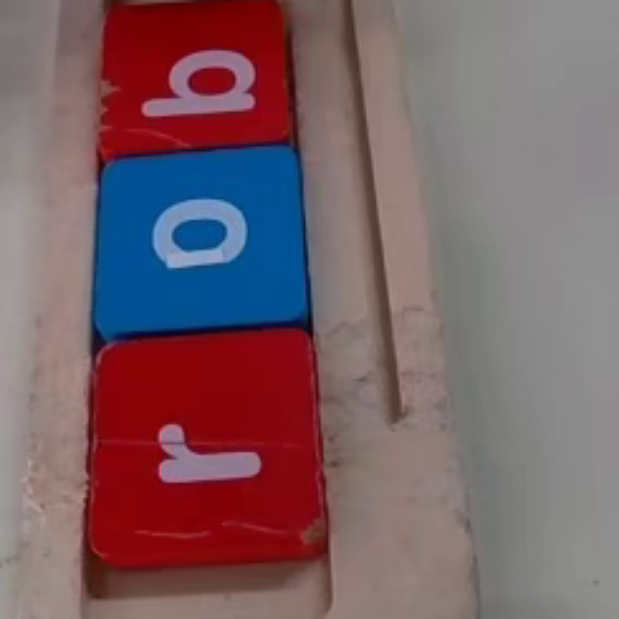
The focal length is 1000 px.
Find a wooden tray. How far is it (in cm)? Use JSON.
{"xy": [385, 605], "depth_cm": 13.0}
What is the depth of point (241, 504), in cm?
13.2
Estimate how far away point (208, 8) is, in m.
0.177
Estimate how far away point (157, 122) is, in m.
0.164
